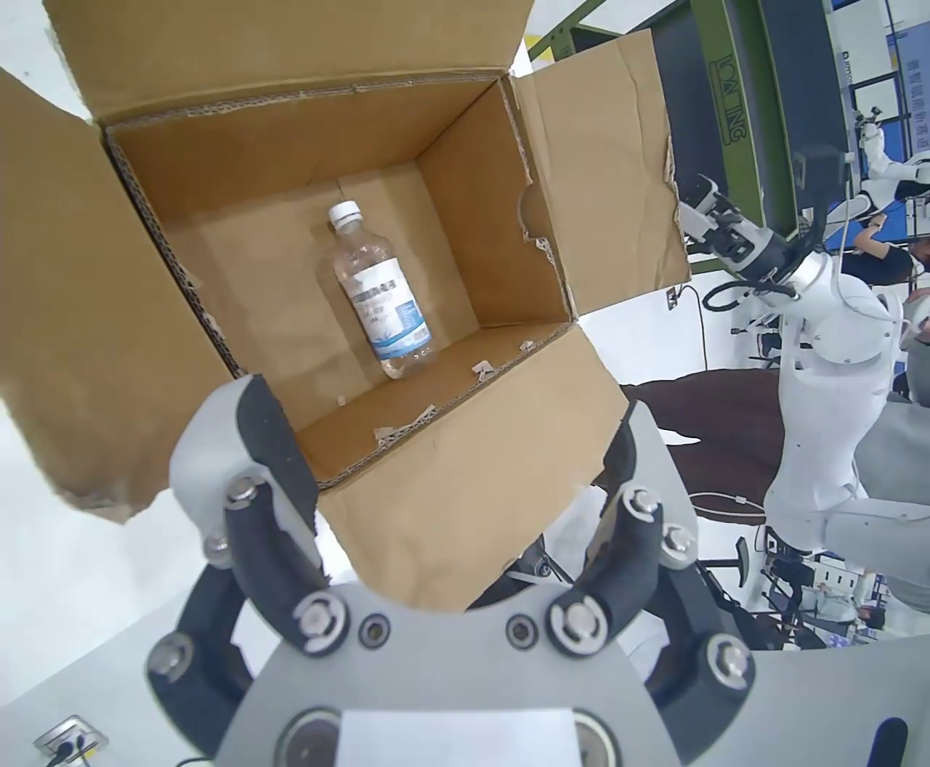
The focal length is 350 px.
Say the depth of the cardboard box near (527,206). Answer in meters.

0.329 m

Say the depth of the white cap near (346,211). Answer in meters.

0.328 m

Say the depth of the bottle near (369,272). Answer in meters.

0.333 m

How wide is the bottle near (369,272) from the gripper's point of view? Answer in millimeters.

59 mm

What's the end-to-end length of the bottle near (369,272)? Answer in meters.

0.177 m

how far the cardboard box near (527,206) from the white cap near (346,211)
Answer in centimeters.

17.3 cm

